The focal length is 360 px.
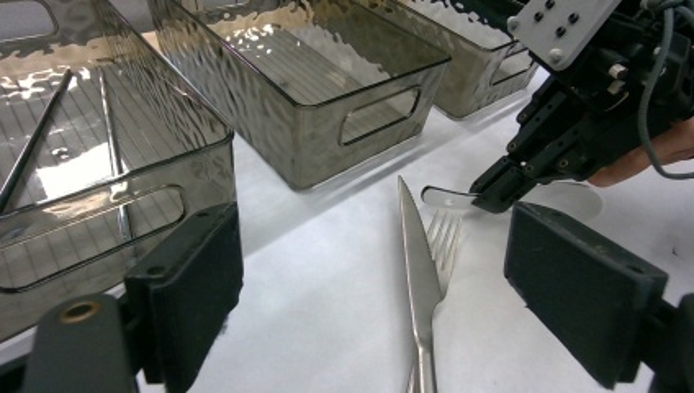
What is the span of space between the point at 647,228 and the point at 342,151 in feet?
0.873

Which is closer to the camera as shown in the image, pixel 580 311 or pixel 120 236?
pixel 580 311

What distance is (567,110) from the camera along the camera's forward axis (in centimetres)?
22.2

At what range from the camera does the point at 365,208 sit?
0.878 feet

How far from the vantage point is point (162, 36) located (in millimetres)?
354

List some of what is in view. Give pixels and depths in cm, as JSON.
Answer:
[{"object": "knife", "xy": [418, 252], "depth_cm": 22.7}]

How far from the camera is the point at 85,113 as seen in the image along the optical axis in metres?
0.291

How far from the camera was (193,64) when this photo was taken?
1.043 ft

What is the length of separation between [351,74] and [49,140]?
10.83 inches

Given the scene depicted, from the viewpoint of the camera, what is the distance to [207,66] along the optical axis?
29.5 cm

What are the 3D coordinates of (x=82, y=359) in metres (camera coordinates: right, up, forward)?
(-0.038, -0.023, 0.050)

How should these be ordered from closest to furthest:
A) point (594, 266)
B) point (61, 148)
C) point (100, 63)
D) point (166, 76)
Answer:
point (594, 266) < point (166, 76) < point (61, 148) < point (100, 63)

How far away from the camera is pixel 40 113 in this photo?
284mm

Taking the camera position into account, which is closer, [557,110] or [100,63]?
[557,110]

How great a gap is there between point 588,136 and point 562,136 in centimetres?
1.6

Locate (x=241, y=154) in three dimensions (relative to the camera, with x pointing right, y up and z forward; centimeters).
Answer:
(-8.5, 3.4, 28.6)

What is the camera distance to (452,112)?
1.195ft

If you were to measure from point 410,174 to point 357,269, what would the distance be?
106 mm
